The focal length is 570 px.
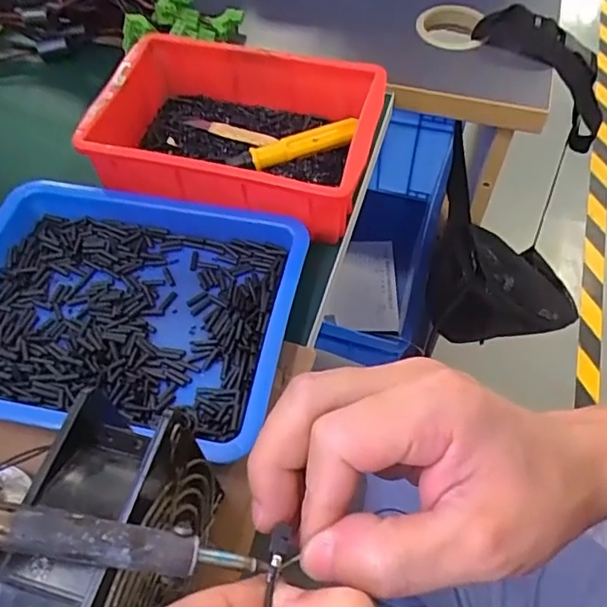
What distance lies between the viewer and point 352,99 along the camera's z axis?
1.446ft

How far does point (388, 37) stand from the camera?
70.4cm

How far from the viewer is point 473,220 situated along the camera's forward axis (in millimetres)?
613

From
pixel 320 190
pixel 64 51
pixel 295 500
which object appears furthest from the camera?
pixel 64 51

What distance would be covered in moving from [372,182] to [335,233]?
0.939 m

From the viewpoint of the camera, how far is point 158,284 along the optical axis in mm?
386

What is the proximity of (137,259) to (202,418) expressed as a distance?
0.423 ft

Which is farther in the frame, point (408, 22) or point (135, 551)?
point (408, 22)

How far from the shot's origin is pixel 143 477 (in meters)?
0.212

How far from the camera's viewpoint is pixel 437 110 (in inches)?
20.27

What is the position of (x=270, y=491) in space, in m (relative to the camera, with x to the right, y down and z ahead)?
(-0.012, 0.068, 0.207)

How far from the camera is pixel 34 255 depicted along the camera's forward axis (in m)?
0.395

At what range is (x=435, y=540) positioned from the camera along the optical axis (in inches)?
7.43

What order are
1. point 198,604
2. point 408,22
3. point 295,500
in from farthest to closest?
1. point 408,22
2. point 295,500
3. point 198,604

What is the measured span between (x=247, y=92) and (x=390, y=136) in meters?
0.758

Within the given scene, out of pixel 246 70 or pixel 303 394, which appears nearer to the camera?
pixel 303 394

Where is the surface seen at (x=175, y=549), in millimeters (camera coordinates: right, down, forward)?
(-41, 79, 184)

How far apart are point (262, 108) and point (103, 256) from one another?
0.179m

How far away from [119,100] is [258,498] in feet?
1.048

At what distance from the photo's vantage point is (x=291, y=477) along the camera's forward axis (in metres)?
0.209

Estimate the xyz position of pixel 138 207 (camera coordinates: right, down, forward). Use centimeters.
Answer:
(-11.6, -6.7, 40.2)

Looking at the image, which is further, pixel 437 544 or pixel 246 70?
pixel 246 70

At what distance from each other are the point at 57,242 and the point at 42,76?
211 millimetres
